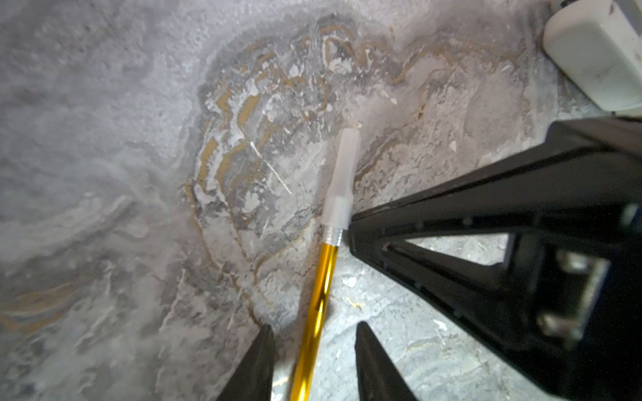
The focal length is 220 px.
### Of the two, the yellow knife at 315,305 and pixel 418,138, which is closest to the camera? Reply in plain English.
The yellow knife at 315,305 sits closer.

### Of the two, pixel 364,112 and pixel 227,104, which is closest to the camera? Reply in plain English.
Pixel 227,104 sits closer.

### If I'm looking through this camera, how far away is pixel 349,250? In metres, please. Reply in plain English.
It's roughly 0.109 meters from the lens.

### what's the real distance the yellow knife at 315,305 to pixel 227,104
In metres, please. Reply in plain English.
It's about 0.087 meters.

